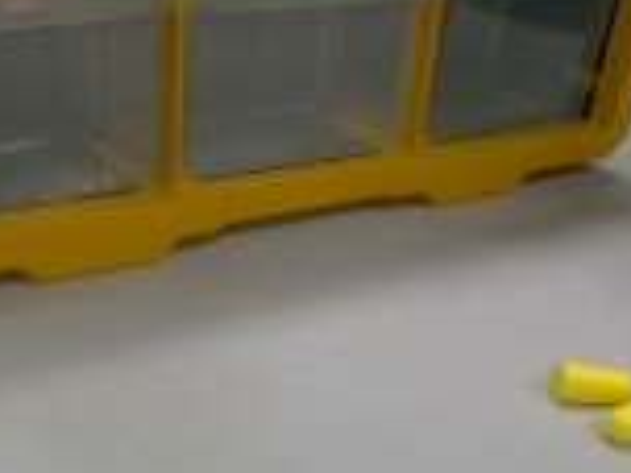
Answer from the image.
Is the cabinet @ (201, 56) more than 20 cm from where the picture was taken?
yep
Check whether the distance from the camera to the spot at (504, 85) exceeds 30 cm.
yep
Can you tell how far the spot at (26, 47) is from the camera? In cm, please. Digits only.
30.0
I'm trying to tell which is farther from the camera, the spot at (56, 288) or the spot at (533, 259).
spot at (533, 259)
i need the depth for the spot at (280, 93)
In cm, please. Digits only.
37.1
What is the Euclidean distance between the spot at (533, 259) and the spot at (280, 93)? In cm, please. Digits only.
12.3
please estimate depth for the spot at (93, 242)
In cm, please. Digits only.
32.4
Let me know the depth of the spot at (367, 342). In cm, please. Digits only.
30.8
